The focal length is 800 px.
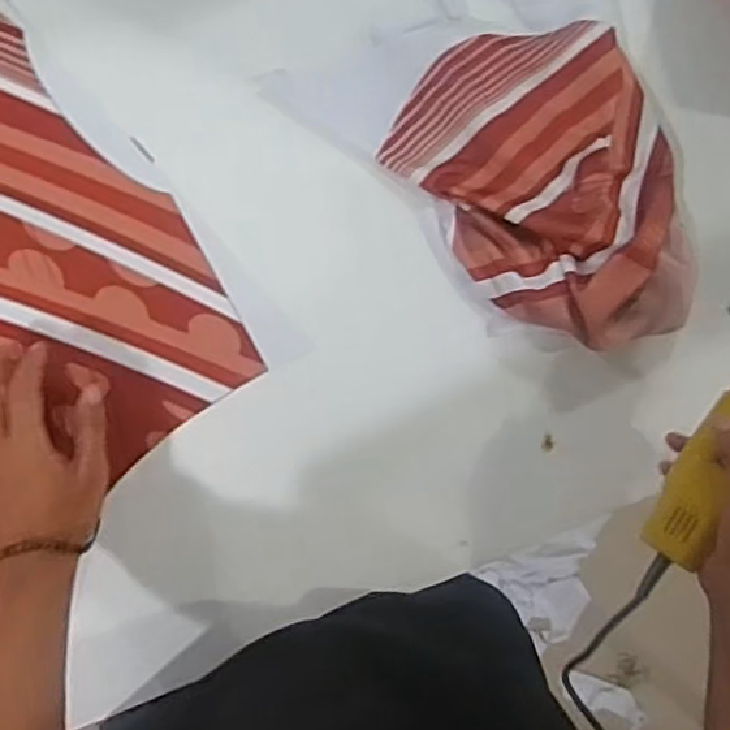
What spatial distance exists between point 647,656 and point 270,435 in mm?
1131

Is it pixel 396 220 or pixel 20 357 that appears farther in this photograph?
pixel 396 220

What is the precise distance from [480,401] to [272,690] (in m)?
0.285

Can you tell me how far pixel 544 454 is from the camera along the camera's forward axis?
66.3cm

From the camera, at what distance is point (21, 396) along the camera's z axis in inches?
22.31

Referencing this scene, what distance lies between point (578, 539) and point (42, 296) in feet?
3.709

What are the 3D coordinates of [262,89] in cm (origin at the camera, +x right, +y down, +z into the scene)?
(-8.0, -22.4, 65.6)

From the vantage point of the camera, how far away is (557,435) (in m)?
0.664

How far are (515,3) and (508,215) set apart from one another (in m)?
0.189

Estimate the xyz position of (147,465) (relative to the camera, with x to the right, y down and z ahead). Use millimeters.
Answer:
(-165, 77, 632)

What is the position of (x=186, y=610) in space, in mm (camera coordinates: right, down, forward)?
(-135, 190, 629)

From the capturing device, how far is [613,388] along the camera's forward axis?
26.09 inches

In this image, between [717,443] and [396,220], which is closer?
[717,443]

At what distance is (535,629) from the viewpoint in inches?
56.40

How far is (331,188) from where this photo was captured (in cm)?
65.1

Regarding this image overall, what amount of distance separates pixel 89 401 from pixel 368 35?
366mm

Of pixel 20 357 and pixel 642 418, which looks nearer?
pixel 20 357

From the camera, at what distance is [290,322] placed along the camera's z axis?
0.645m

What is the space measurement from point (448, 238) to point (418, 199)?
40 millimetres

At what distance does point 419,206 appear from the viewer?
0.654 metres

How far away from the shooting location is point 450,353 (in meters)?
0.660
